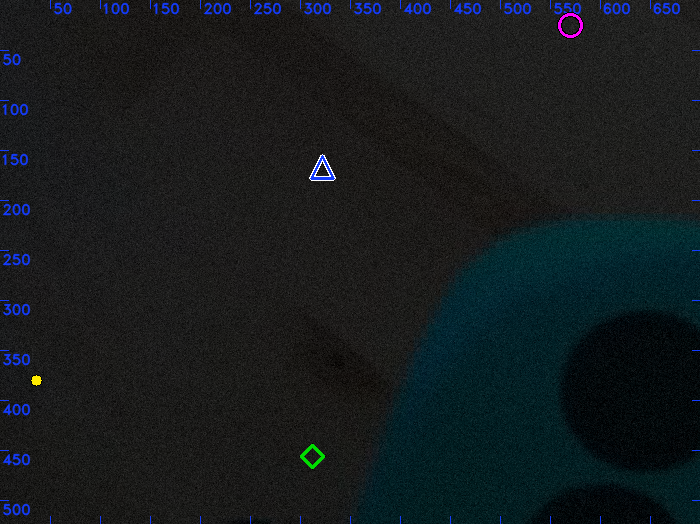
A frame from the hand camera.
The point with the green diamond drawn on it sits 20cm from the camera.
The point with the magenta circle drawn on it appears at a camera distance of 22cm.
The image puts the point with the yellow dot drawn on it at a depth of 22cm.
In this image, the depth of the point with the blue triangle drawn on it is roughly 22cm.
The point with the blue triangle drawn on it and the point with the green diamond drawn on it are 6cm apart.
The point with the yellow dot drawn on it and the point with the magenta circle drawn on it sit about 12cm from each other.
